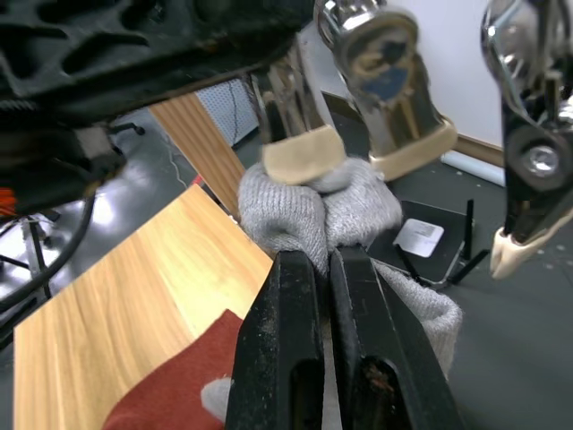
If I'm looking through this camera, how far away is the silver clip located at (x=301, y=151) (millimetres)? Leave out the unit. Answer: 93
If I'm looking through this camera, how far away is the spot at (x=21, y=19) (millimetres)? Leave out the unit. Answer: 66
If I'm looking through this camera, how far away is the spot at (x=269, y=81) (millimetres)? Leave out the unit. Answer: 83
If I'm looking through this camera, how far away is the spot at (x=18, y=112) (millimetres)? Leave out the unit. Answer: 71
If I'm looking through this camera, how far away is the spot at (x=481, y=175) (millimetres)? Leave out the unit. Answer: 1037
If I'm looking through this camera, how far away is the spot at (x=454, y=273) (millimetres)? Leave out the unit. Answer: 877
